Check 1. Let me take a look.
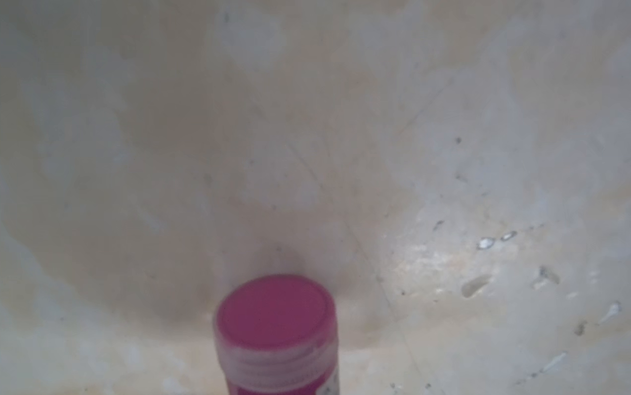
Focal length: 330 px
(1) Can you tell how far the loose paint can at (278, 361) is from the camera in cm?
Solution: 7.4
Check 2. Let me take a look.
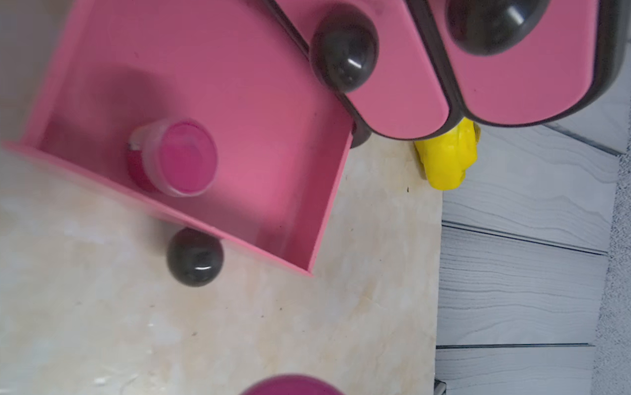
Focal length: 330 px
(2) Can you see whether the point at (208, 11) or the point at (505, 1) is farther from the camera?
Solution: point at (208, 11)
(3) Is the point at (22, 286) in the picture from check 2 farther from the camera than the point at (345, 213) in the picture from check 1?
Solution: yep
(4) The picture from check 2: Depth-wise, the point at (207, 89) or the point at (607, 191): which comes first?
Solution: point at (207, 89)
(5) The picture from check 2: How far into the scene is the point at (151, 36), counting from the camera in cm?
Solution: 15.6
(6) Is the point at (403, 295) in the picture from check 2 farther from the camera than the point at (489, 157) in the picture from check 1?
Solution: yep
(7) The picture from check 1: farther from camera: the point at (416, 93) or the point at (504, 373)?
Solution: point at (504, 373)
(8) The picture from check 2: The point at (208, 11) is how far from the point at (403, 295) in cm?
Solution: 41.2
